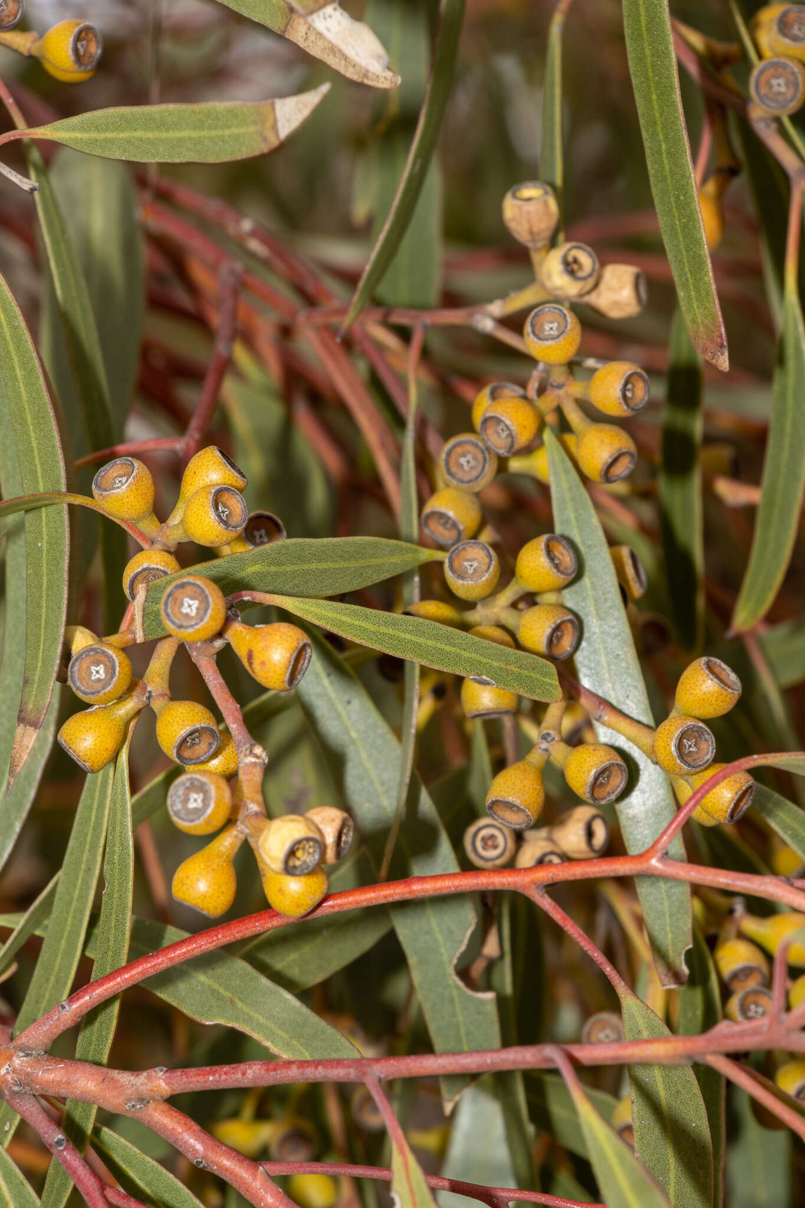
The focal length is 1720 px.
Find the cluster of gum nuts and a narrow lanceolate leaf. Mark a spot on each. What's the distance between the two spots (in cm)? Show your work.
Cluster of gum nuts: at (189, 721), depth ~ 20.7 cm
Narrow lanceolate leaf: at (628, 693), depth ~ 24.4 cm
Difference across the image ~ 5.8 cm
Depth difference = 24.4 - 20.7 = 3.7 cm
Straight-line distance = sqrt(difference across the image**2 + depth difference**2) = sqrt(5.8**2 + 3.7**2) = 6.9 cm
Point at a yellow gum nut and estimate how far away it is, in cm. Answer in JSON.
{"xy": [209, 875], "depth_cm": 20.6}
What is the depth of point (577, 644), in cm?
24.2
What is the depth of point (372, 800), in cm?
24.9
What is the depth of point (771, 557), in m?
0.294
